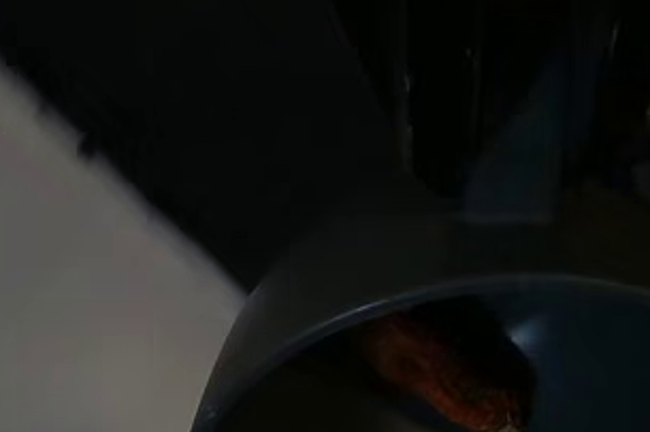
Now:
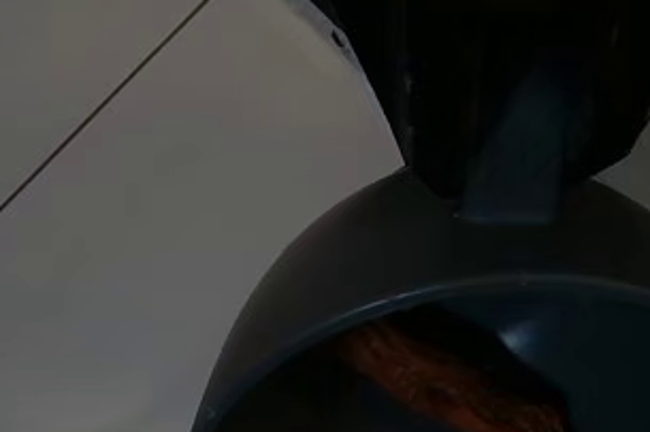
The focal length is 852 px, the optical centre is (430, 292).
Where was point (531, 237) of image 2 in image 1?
on the gripper
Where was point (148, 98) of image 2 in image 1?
out of view
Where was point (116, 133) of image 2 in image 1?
out of view
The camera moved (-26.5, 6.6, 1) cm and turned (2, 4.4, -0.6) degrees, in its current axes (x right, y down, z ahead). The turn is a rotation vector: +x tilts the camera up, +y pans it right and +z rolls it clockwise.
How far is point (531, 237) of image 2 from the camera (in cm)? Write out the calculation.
In image 1: it moves with the camera, so can't triangulate
Depth: about 9.8 cm
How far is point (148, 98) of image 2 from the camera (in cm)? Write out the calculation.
In image 1: out of view, so can't triangulate
Depth: about 59.2 cm
